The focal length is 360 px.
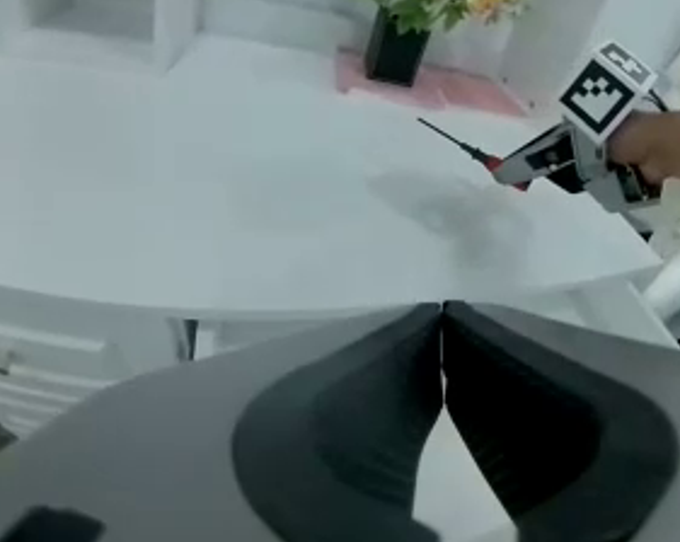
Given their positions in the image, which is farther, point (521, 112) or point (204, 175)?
point (521, 112)

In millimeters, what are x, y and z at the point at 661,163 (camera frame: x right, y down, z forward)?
(293, -77, 244)

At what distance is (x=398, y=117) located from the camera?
54.8 centimetres

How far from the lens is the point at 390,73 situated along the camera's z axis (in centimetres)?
57.8

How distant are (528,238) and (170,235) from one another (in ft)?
1.28

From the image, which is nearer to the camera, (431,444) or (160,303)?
(160,303)

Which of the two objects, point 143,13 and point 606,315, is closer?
point 606,315

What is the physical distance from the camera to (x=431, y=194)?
44.1 centimetres

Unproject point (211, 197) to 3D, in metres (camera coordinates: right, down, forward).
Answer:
(-0.130, -0.068, 0.373)

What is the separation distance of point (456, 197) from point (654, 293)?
69.96 inches

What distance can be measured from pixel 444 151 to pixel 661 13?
37.64 inches

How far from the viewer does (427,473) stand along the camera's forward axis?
0.36 m

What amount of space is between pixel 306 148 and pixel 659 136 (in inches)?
15.73

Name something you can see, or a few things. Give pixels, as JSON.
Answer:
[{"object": "screwdriver", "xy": [482, 156]}]

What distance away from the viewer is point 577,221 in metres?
0.46

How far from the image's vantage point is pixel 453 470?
1.196 feet

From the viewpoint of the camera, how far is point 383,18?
1.651 ft

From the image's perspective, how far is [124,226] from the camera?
329 mm
